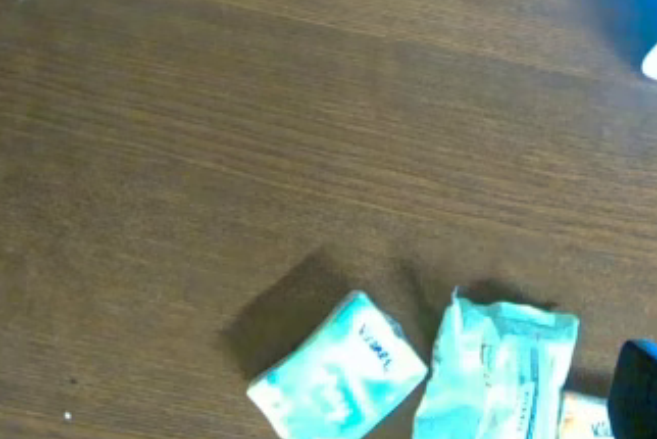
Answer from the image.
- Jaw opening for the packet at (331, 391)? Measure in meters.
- 0.051 meters
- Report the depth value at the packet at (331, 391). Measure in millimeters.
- 316 millimeters
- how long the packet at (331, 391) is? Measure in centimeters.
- 7.7 centimeters
